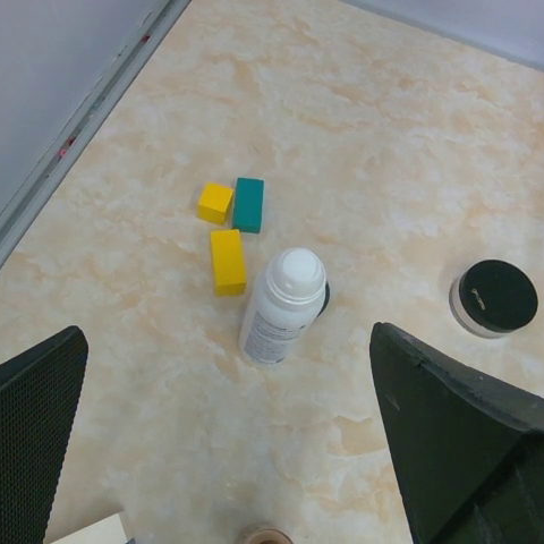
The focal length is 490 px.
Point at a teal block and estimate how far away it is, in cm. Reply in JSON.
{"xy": [248, 197], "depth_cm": 44.2}
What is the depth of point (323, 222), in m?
0.451
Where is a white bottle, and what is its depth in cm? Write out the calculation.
Location: (285, 306)
Endpoints: (254, 284), (307, 326)
Size in the image = √((307 - 254)² + (326 - 284)²) = 68 px
Physical size ≈ 4.0 cm
Depth = focal length · physical size / size in the image = 490 · 4.0 / 68 = 28.8 cm
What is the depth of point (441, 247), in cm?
44.7
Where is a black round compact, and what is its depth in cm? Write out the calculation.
Location: (491, 294)
Endpoints: (464, 326), (524, 274)
Size in the image = √((524 - 464)² + (326 - 274)²) = 79 px
Physical size ≈ 6.7 cm
Depth = focal length · physical size / size in the image = 490 · 6.7 / 79 = 41.6 cm
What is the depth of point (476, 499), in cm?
8.5
